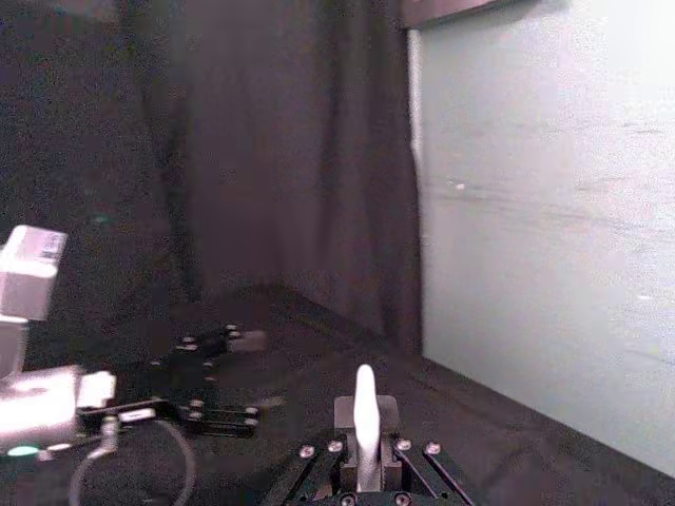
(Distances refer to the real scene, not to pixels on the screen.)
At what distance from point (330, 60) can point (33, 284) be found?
64.5cm

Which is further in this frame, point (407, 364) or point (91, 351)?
point (91, 351)

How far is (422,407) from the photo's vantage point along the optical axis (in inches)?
18.91

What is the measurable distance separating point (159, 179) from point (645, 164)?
719 millimetres

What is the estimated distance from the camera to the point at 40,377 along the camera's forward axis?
0.972 ft

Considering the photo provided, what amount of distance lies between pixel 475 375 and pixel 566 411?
0.187 m

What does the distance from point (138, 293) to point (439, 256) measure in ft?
1.909

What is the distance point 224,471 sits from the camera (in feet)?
1.391

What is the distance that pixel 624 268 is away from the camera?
1.999 ft

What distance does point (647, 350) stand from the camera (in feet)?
2.024

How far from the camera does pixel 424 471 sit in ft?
0.381

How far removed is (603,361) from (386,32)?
66.9 cm

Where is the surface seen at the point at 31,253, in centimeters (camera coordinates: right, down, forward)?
(-16.6, 0.0, 22.4)

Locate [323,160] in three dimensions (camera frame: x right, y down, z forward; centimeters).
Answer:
(-2.6, -17.6, 78.8)

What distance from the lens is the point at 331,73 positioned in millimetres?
743

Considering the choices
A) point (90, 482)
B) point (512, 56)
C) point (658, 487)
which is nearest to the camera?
point (658, 487)

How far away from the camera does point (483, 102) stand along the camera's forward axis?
0.702 meters

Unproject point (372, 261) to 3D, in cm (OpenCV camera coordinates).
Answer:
(7.8, 1.8, 90.0)

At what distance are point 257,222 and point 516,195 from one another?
1.527 ft

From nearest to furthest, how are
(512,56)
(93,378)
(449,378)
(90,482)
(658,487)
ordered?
(93,378) < (658,487) < (90,482) < (449,378) < (512,56)

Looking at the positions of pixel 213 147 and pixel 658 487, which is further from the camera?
pixel 213 147

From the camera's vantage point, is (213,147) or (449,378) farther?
(213,147)

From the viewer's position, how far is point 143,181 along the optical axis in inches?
26.32
